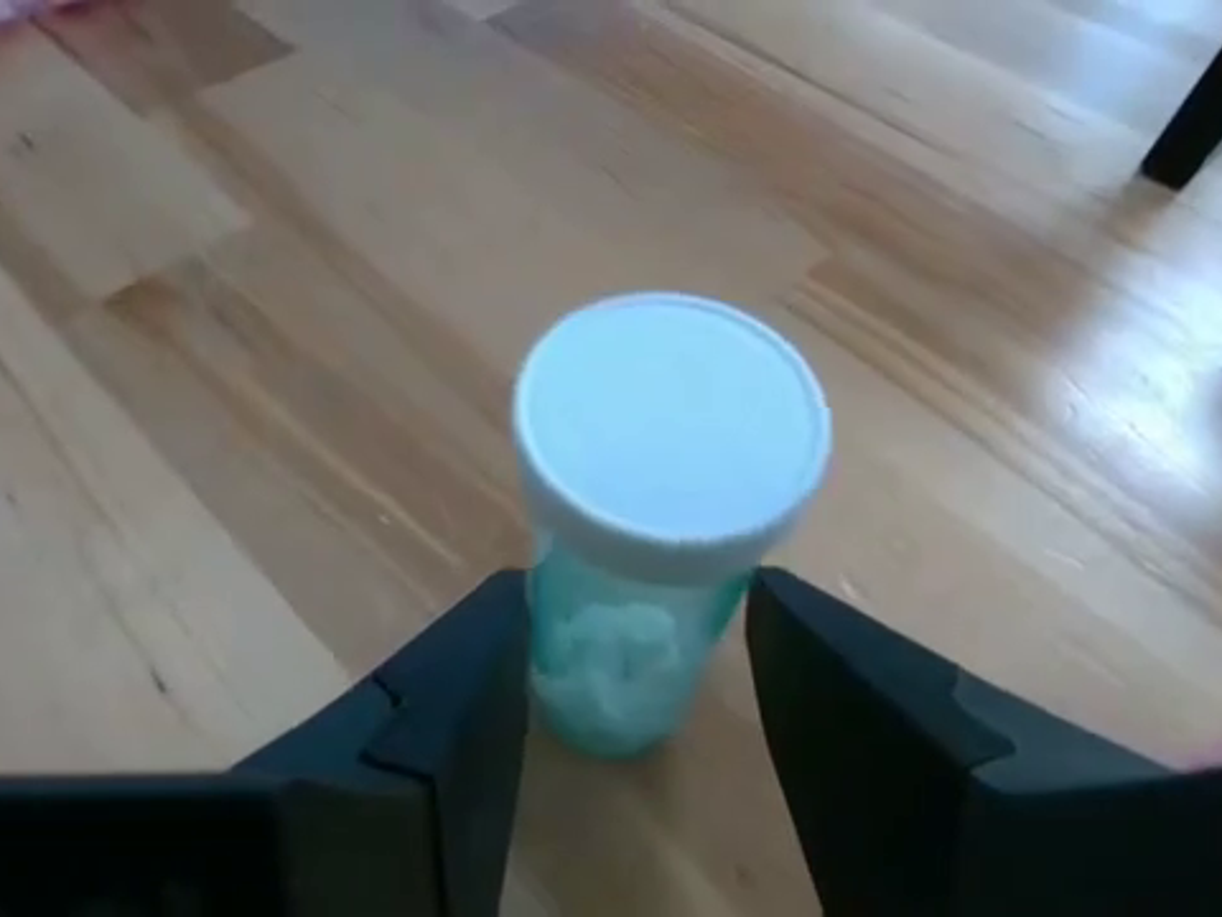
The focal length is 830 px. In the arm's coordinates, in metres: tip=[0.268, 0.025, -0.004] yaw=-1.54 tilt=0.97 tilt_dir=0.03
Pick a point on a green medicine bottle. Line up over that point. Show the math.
Green medicine bottle: pixel (663, 548)
Going straight down, the gripper lands at: (652, 599)
Offset right in the image: about -0.002 m
Offset up in the image: about -0.014 m, ignoring height (the point only appears above the landing spot because of the viewpoint)
Image right, in the arm's axes = (cos(yaw), sin(yaw)) = (cos(-1.54), sin(-1.54)) = (0.031, -1.000)
Image up, in the arm's axes = (-sin(yaw), cos(yaw)) = (1.000, 0.031)
Move = offset right * image right + offset up * image up = -0.002 * (0.031, -1.000) + (-0.014) * (1.000, 0.031) = (-0.014, 0.002) m
Goal = tip + move = (0.268, 0.025) + (-0.014, 0.002) = (0.254, 0.027) m
Length of the move = sqrt((-0.014)^2 + 0.002^2) = 0.014 m
Lined up already (within 0.02 m)? 0.014 < 0.02, so yes
